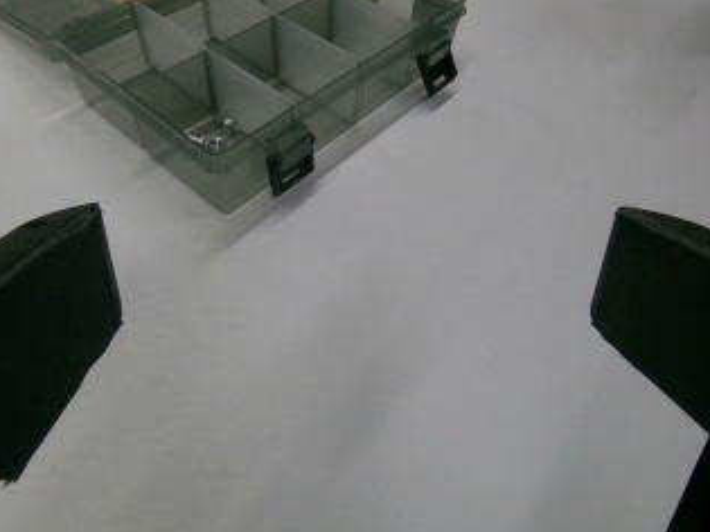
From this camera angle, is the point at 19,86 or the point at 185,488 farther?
the point at 19,86

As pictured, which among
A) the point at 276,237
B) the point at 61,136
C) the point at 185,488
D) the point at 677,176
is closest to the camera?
the point at 185,488

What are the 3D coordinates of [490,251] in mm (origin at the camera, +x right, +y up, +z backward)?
(64, 7, -237)

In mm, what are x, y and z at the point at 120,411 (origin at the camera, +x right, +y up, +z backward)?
(-87, -54, -176)

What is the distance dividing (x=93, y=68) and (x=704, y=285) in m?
0.25

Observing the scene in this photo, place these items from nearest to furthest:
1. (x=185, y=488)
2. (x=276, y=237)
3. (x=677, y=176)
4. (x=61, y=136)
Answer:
1. (x=185, y=488)
2. (x=276, y=237)
3. (x=61, y=136)
4. (x=677, y=176)

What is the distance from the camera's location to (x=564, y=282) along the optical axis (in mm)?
232

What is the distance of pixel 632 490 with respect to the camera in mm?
182

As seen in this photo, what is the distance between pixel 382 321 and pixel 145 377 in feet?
0.32

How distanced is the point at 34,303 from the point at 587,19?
42.6 cm

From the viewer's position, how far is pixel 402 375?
0.645ft

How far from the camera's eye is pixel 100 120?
0.26 metres

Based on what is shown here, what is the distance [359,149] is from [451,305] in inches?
4.09

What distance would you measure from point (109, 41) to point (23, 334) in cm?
26.6

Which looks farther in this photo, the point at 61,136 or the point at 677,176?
the point at 677,176

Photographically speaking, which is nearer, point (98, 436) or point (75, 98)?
point (98, 436)

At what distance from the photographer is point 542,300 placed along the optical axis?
22.4 centimetres

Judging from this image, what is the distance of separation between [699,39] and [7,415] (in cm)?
47.0

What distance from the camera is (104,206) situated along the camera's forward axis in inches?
9.09

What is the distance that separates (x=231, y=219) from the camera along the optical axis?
0.765 feet

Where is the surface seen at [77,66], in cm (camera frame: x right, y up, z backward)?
(-13.8, 9.9, -23.4)

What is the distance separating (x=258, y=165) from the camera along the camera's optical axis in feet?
0.73

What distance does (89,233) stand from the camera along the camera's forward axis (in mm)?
78
